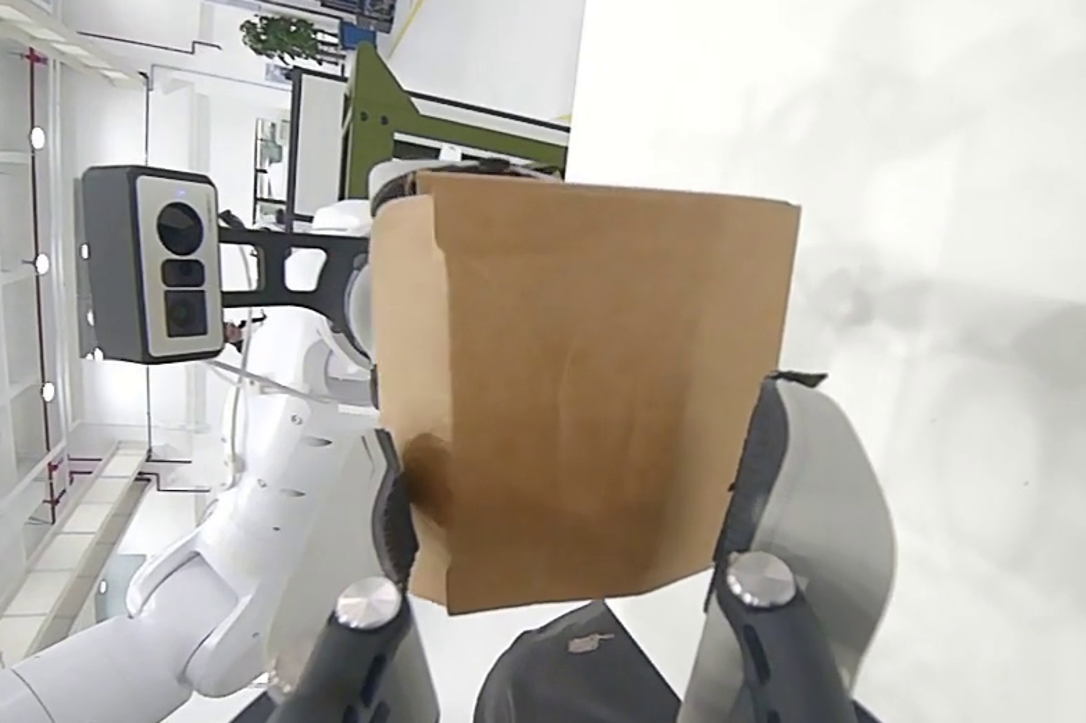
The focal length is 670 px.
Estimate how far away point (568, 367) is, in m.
0.117
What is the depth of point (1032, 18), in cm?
21.7
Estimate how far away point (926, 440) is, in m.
0.259
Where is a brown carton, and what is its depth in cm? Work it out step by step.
Pixel: (575, 351)
Edge pixels: (552, 602), (588, 188)
Size in the image = sqrt((588 - 552)^2 + (602 - 188)^2) = 416 px
Physical size ≈ 7.6 cm
Depth = focal length * physical size / size in the image = 670 * 7.6 / 416 = 12.2 cm
